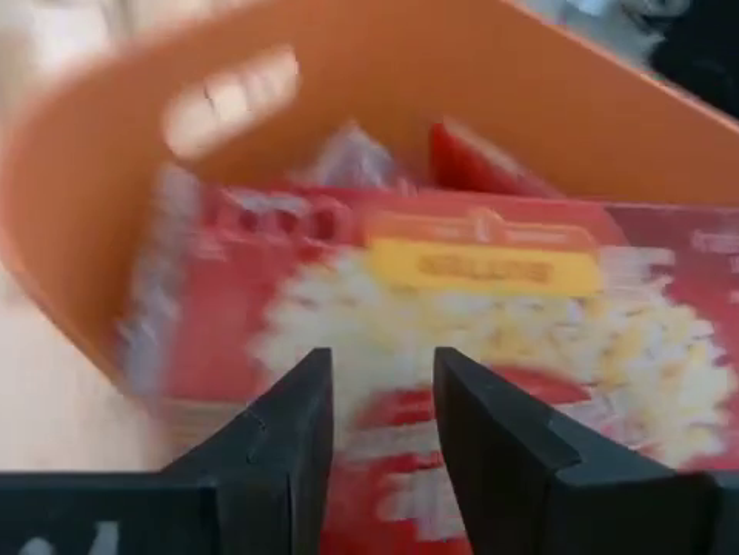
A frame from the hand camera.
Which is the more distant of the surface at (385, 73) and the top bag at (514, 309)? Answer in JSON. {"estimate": "surface at (385, 73)"}
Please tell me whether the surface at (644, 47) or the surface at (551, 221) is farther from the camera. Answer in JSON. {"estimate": "surface at (644, 47)"}
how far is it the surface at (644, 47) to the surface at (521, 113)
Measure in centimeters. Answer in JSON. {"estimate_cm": 244.9}
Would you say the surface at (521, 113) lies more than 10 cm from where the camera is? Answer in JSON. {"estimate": true}
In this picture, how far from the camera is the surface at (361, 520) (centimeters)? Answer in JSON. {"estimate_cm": 11.1}
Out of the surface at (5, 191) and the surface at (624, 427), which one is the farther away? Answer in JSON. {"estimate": "surface at (624, 427)"}
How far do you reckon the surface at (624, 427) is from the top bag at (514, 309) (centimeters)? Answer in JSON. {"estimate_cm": 3.9}
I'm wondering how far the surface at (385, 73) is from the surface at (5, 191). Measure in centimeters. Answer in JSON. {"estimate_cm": 15.2}
